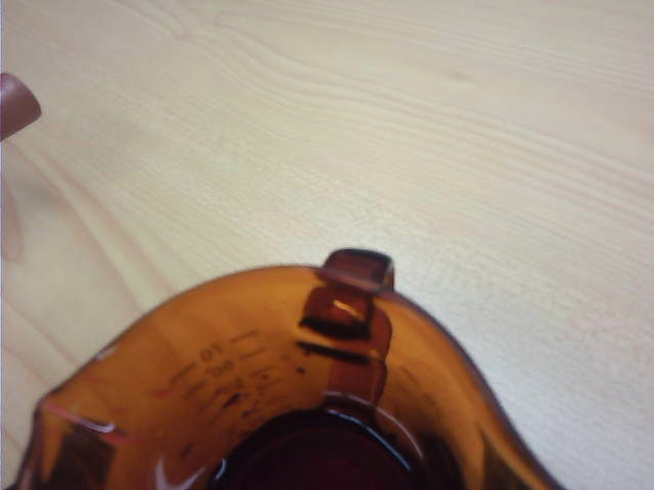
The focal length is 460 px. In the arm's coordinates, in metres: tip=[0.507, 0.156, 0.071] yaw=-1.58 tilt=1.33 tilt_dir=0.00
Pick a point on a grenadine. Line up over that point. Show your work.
Grenadine: at (318, 454)
Going straight down, the gripper lands at: (289, 424)
Error right in the picture ≈ 0.004 m
Error up in the picture ≈ -0.001 m
Picture right, in the arm's axes = (cos(yaw), sin(yaw)) = (cos(-1.58), sin(-1.58)) = (-0.009, -1.000)
Picture up, in the arm's axes = (-sin(yaw), cos(yaw)) = (1.000, -0.009)
Move = error right × picture right + error up × picture up = 0.004 × (-0.009, -1.000) + (-0.001) × (1.000, -0.009) = (-0.001, -0.004) m
Target = tip + move = (0.507, 0.156) + (-0.001, -0.004) = (0.506, 0.152) m
Distance to move = √((-0.001)² + (-0.004)²) = 0.004 m
Lined up to begin with (within 0.02 m)? 0.004 < 0.02, so yes
